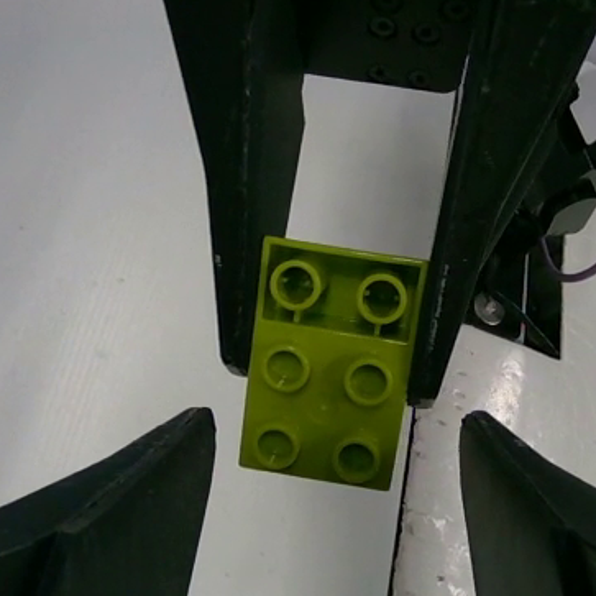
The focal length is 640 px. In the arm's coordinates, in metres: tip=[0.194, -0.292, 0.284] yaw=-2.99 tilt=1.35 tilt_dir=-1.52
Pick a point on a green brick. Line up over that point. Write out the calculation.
Green brick: at (335, 327)
Spot straight below the gripper: (332, 423)
Error right in the image ≈ -0.012 m
Error up in the image ≈ 0.007 m
Image right, in the arm's axes = (cos(yaw), sin(yaw)) = (cos(-2.99), sin(-2.99)) = (-0.989, -0.151)
Image up, in the arm's axes = (-sin(yaw), cos(yaw)) = (0.151, -0.989)
Move = error right * image right + error up * image up = -0.012 * (-0.989, -0.151) + 0.007 * (0.151, -0.989) = (0.013, -0.005) m
Goal = tip + move = (0.194, -0.292) + (0.013, -0.005) = (0.207, -0.297) m
Distance to move = sqrt(0.013^2 + (-0.005)^2) = 0.014 m
Lined up already (within 0.02 m)? 0.014 < 0.02, so yes
